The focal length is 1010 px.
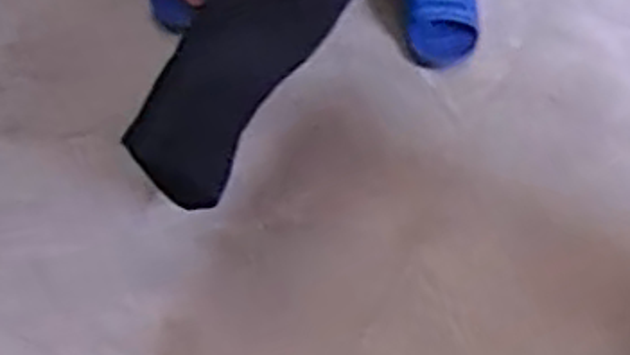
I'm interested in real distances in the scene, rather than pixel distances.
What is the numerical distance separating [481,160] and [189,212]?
1.311 ft

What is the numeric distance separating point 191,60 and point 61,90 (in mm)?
272

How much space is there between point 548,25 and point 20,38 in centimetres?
70.6

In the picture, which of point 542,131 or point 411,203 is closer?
point 411,203

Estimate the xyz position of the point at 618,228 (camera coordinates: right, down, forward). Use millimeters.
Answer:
(373, 62, 1256)

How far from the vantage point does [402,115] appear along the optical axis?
1.289 m

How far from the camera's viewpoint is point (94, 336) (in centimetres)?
104.6

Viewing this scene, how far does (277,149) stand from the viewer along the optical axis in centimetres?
118.3

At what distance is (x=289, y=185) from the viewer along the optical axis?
1.158 meters

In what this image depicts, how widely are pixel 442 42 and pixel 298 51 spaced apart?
0.297 m

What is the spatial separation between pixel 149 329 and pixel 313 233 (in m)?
0.211

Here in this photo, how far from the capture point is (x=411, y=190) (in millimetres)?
1214

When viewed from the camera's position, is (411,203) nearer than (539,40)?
Yes

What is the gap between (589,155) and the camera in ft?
4.322

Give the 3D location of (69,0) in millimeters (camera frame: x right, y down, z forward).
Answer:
(-314, -226, 1282)

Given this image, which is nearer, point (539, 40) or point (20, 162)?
point (20, 162)

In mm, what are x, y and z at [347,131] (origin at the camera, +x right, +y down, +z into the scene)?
(39, -56, 1230)

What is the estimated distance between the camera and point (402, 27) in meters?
1.368

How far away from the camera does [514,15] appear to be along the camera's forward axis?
140.9cm

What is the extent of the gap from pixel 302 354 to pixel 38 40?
1.731ft

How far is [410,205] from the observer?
1.198 m
